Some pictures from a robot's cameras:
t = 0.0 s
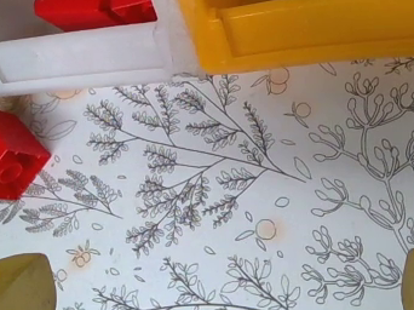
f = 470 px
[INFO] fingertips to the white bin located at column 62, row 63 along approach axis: 14cm.
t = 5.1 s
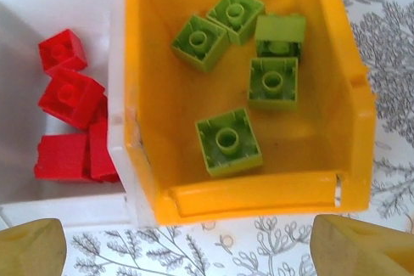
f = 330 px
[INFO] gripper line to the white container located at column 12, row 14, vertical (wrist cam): Up by 3cm.
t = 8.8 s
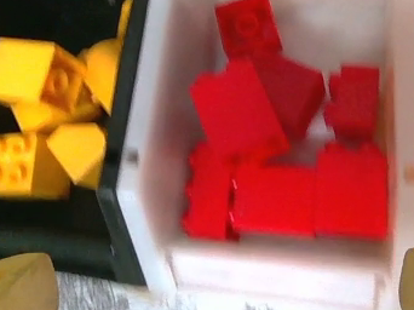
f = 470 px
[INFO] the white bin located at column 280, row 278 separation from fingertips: 12cm.
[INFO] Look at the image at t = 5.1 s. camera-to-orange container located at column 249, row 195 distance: 18cm.
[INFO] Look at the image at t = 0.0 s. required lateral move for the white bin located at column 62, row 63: Left.
